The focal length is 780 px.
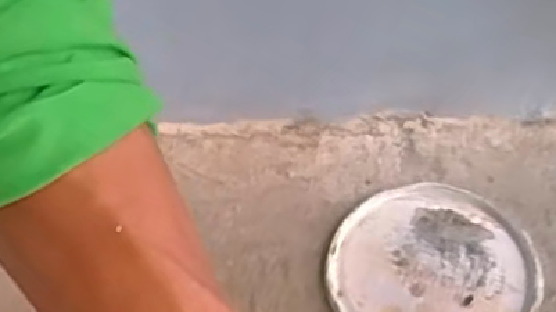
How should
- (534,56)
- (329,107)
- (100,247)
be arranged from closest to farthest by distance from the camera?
(100,247) < (534,56) < (329,107)

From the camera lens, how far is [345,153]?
2.107ft

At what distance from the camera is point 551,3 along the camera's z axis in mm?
524

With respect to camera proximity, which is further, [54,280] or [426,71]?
[426,71]

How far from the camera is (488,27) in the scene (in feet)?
1.80

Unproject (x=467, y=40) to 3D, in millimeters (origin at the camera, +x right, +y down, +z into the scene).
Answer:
(140, -85, 562)

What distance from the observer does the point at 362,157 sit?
63.9cm

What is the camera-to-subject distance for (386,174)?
0.63m

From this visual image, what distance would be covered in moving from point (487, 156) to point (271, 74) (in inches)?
7.50

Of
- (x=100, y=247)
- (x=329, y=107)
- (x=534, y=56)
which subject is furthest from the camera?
(x=329, y=107)

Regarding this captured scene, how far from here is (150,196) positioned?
0.834ft

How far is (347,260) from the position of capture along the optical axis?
581 millimetres

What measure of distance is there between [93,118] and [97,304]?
5.8 centimetres

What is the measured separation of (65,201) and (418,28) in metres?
0.36

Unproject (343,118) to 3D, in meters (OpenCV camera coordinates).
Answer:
(0.054, -0.031, 0.640)

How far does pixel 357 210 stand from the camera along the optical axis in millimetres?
602

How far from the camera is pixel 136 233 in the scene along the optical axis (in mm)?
244

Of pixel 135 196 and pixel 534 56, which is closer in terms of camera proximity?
pixel 135 196

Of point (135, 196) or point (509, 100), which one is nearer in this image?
point (135, 196)

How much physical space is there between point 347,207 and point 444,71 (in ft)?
0.43

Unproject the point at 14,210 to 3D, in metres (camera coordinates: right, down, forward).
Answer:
(-0.086, 0.018, 0.257)

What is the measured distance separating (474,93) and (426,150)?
64 mm
